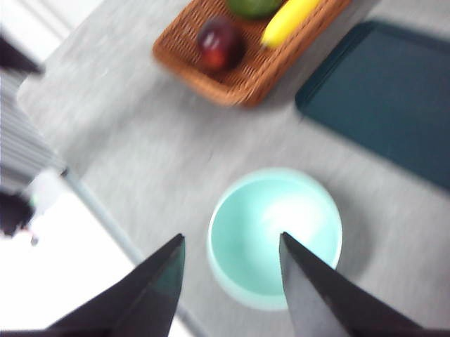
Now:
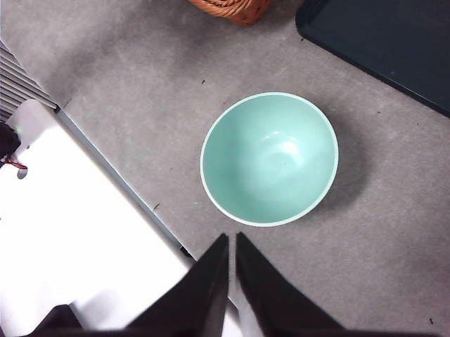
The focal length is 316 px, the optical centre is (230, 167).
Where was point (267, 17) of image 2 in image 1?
[269, 99]
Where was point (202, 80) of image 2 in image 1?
[210, 156]
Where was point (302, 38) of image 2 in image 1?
[302, 118]
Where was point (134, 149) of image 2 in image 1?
[144, 220]
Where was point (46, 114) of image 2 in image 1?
[61, 186]
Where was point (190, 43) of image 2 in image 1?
[199, 120]
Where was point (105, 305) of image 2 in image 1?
out of view
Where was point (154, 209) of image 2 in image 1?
hidden
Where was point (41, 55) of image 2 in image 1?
[60, 130]
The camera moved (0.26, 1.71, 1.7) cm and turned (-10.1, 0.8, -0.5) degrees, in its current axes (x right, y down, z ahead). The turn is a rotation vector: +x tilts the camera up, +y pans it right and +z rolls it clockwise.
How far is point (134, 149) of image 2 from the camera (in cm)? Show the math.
Same point in image 1: (144, 220)
Lens distortion: small
Without the rotation = (144, 220) rotated by (10.1, -0.8, 0.5) degrees = (140, 163)
Shift in y = 163 − 149 = 14 px
Pixels from centre = 163 − 167 = -4 px
Depth = (focal length × move down − pixels from centre × move ahead) / shift = (316 × 1.71 − (-4) × 1.7) / 14 = (540.36 − (-6.8)) / 14 = 547.16 / 14 = 39.1 cm
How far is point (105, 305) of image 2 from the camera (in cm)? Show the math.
Same point in image 1: out of view, so can't triangulate
Depth ≈ 33.7 cm
